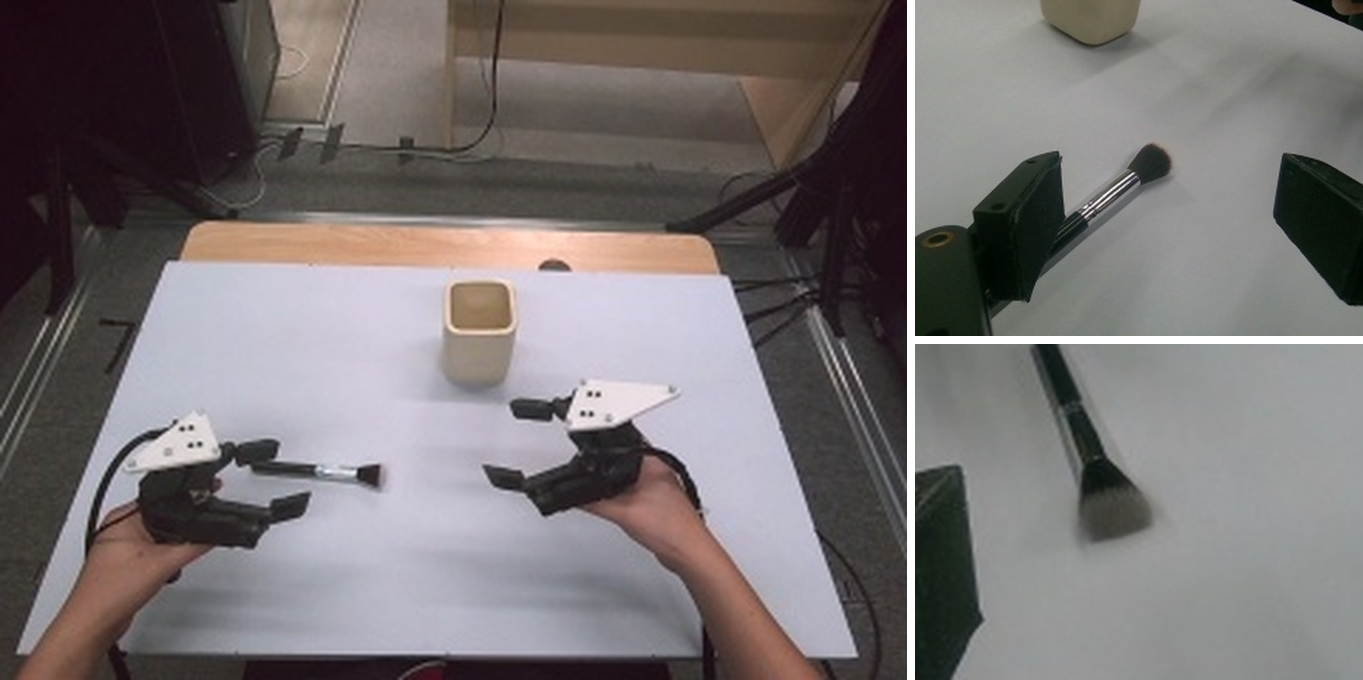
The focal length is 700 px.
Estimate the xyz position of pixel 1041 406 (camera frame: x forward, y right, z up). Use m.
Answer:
(0.332, -0.045, 0.049)

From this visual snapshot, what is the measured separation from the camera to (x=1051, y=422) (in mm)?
322

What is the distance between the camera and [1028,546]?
26.7 cm

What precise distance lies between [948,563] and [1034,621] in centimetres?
15.1

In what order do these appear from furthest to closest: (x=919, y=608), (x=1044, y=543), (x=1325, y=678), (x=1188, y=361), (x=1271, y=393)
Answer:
1. (x=1188, y=361)
2. (x=1271, y=393)
3. (x=1044, y=543)
4. (x=1325, y=678)
5. (x=919, y=608)

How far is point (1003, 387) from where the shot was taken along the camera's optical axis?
346 millimetres

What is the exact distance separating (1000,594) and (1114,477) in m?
0.060

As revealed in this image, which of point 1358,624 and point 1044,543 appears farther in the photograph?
point 1044,543

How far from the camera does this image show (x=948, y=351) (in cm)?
37.4

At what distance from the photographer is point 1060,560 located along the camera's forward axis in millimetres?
260

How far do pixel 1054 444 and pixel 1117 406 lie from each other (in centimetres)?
3.6

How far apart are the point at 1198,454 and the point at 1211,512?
0.036 meters

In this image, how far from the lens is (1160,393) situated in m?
0.328

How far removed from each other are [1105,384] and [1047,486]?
7.3cm

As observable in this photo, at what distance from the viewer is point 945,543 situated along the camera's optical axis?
9.4 centimetres

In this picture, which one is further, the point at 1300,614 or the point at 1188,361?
the point at 1188,361

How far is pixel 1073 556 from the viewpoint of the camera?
0.855ft

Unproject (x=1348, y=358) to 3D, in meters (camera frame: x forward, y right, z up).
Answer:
(0.331, 0.101, 0.074)

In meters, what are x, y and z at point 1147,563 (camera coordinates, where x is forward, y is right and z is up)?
(0.254, 0.003, -0.019)

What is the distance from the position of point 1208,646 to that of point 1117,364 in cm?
17.4

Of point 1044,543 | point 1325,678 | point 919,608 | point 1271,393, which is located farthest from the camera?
point 1271,393

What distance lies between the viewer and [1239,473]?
0.282 m

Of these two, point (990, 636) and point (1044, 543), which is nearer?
point (990, 636)
